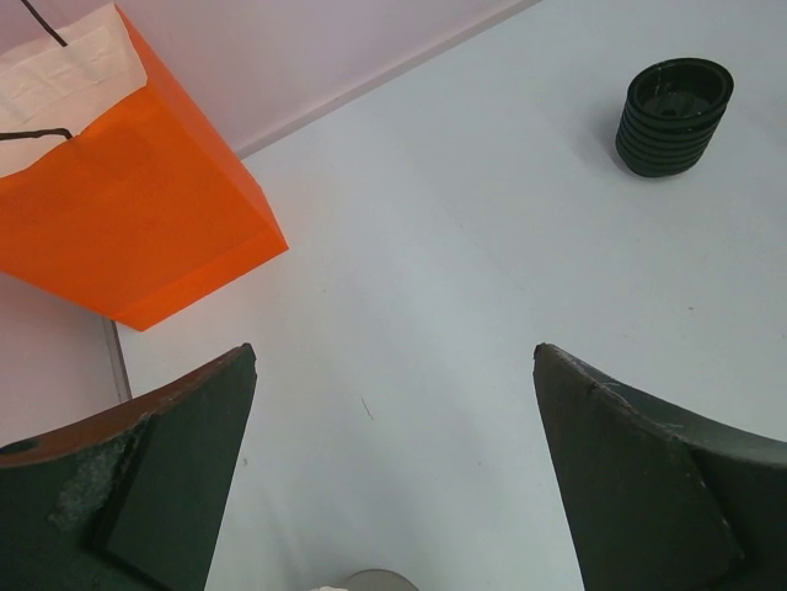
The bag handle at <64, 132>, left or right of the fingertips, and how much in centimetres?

left 22.9 centimetres

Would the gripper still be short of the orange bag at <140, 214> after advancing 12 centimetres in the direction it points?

yes

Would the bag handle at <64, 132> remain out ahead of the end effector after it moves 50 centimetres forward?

no

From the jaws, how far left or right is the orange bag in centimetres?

left 22.7 centimetres

